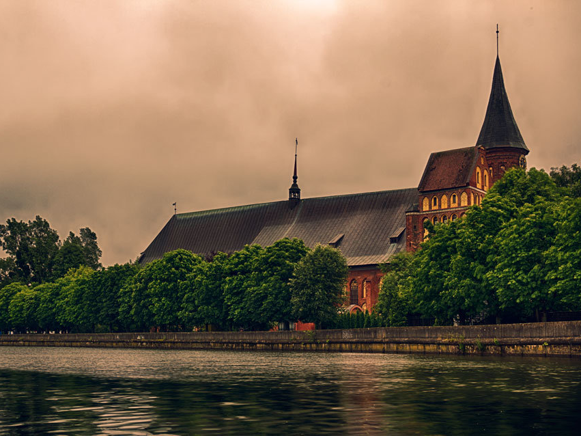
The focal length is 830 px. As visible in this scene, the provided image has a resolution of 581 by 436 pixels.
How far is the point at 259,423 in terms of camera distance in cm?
1896

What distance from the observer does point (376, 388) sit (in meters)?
28.2

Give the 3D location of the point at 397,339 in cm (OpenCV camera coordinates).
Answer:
(808, 920, 6306)

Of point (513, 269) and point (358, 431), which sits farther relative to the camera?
point (513, 269)

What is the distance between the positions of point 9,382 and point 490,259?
36306 millimetres

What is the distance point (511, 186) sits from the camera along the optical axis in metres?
68.3

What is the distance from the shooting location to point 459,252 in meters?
63.3

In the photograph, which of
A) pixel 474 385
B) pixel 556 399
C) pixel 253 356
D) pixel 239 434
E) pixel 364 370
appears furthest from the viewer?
pixel 253 356

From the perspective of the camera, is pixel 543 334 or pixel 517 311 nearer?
pixel 543 334

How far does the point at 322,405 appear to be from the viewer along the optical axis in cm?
2281

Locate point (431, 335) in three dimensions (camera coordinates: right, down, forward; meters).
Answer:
(10.04, 8.36, 59.33)

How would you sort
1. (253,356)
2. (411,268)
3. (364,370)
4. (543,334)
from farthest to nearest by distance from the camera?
1. (411,268)
2. (253,356)
3. (543,334)
4. (364,370)

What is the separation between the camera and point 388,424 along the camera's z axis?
18664 mm

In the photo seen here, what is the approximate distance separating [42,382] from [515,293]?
111 ft

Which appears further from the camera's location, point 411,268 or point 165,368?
point 411,268

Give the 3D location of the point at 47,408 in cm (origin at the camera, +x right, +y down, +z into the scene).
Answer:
(-660, 516, 2246)

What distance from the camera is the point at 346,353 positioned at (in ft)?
212

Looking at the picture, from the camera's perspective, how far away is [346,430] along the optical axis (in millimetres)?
17497

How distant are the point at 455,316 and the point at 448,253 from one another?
5882 mm

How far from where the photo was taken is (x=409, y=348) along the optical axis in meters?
61.5

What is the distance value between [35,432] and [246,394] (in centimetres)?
1008

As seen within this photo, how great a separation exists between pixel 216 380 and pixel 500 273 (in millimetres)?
29336

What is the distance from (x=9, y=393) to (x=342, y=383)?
463 inches
